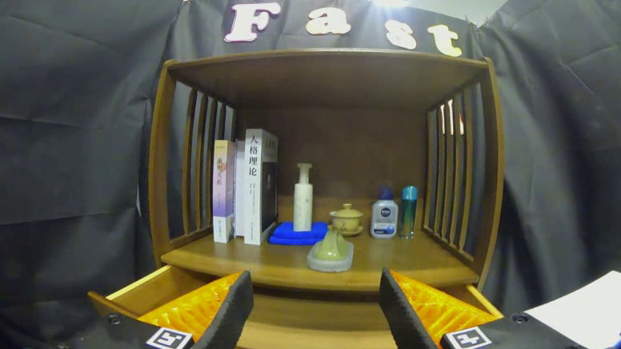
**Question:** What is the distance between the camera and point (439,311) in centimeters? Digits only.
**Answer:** 8.7

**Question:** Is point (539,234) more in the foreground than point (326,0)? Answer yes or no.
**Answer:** yes

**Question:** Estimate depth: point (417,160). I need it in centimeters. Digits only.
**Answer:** 65.1

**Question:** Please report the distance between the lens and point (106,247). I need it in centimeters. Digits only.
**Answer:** 69.0

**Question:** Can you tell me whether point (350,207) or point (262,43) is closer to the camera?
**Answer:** point (350,207)

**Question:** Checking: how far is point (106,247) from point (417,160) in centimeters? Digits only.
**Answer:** 107.3

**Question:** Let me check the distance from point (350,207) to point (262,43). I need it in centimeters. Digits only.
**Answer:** 106.1

